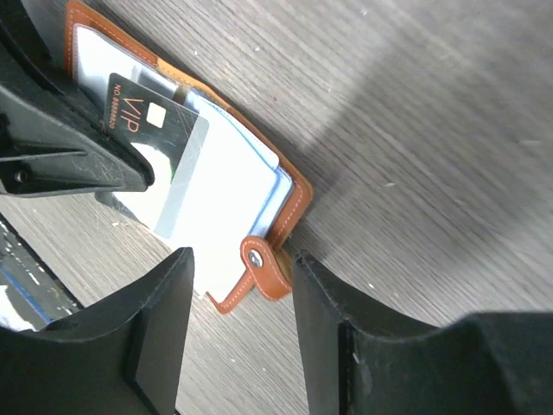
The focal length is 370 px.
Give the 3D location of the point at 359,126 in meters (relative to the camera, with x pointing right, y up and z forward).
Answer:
(0.033, 0.033, 0.154)

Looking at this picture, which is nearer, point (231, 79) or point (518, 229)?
point (518, 229)

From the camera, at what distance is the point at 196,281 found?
217 mm

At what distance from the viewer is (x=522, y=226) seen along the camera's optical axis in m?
0.14

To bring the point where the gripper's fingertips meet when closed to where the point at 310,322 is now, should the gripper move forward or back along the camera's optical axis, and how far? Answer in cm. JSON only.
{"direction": "back", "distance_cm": 4.8}

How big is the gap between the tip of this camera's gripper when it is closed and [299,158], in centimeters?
5.4

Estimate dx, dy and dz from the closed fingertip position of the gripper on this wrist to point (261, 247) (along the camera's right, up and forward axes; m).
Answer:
(0.007, 0.001, 0.031)

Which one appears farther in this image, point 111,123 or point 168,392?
point 111,123

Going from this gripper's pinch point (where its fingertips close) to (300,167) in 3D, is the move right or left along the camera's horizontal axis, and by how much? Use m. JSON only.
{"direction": "right", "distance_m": 0.025}

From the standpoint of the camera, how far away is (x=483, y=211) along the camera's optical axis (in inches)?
5.75

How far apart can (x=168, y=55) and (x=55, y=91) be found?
6.2 centimetres

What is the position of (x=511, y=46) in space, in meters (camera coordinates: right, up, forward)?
(0.074, 0.051, 0.124)

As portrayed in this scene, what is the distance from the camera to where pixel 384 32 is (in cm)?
13.8

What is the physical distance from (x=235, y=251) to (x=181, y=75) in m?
0.09

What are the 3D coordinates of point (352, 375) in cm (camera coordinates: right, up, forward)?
(1.3, -2.8, 6.2)

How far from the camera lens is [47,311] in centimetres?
35.3

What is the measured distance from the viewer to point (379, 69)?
0.469ft

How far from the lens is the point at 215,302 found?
0.712 feet

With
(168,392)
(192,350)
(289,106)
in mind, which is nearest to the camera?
(168,392)

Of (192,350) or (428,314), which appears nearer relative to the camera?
(428,314)

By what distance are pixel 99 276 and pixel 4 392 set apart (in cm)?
27.6

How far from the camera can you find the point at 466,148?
140 mm

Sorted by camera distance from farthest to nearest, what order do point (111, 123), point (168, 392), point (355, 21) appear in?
1. point (111, 123)
2. point (355, 21)
3. point (168, 392)

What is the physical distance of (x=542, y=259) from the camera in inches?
5.65

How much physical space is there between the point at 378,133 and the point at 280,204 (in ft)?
0.17

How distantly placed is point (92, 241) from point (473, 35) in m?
0.26

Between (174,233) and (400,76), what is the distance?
0.14 m
